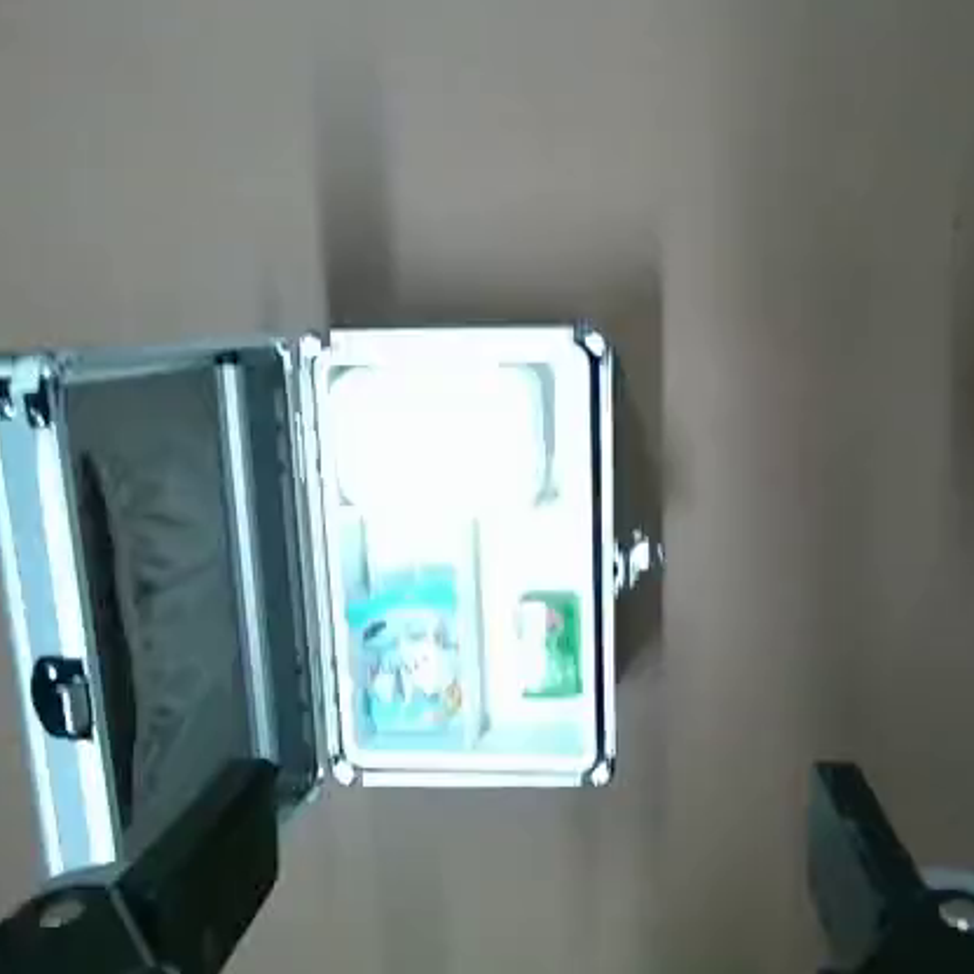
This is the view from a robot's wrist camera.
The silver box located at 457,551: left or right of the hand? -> Left
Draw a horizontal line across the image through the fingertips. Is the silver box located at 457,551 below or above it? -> Above
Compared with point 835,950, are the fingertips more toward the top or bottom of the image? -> Top
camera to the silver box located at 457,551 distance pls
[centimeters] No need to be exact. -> 52 centimeters
